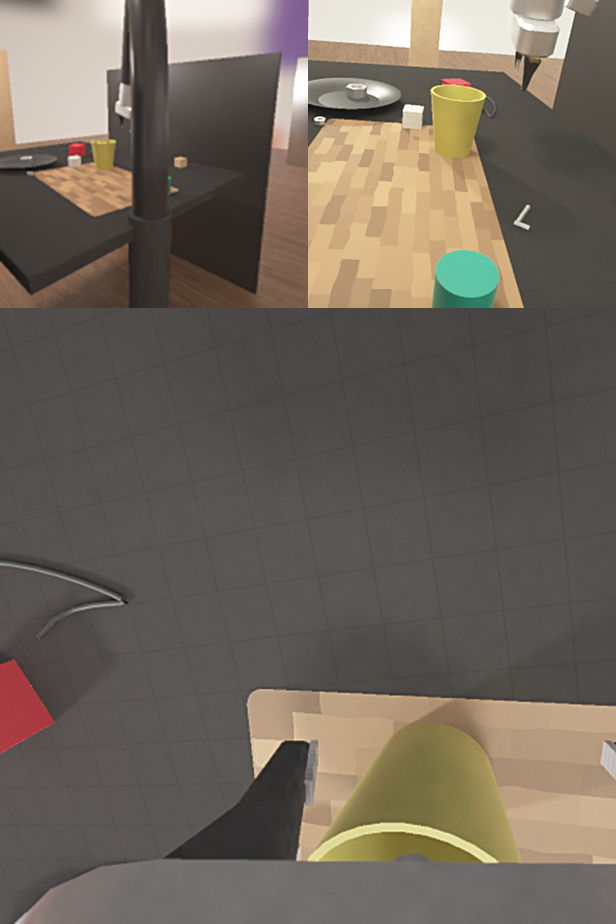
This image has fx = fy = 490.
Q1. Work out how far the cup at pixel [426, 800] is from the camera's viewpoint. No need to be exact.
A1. About 168 millimetres.

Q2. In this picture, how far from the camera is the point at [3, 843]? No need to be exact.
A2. About 372 millimetres.

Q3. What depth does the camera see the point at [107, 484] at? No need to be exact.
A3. About 272 millimetres.

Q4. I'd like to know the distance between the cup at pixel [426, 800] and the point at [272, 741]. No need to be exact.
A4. About 126 millimetres.

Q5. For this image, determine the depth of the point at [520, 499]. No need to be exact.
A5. About 209 millimetres.

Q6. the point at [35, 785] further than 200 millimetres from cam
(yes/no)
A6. Yes.

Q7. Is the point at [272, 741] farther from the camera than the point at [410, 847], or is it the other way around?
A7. The point at [272, 741].

